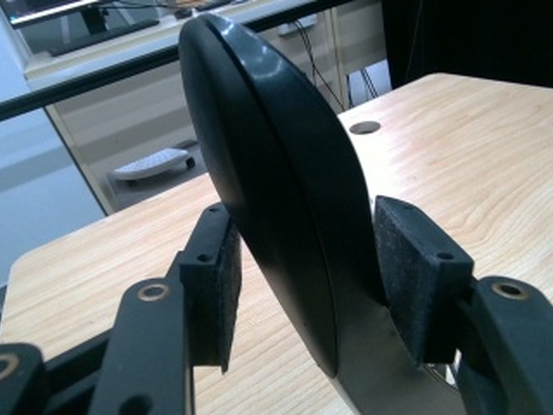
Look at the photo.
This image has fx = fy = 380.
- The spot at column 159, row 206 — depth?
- 53 cm
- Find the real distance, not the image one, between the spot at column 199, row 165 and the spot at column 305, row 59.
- 77 cm
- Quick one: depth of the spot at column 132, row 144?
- 143 cm
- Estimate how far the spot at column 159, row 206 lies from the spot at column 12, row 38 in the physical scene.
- 126 cm
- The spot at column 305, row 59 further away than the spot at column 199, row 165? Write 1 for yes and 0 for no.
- 0
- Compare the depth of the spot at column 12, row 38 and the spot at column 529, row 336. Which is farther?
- the spot at column 12, row 38
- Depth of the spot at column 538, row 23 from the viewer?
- 116 cm
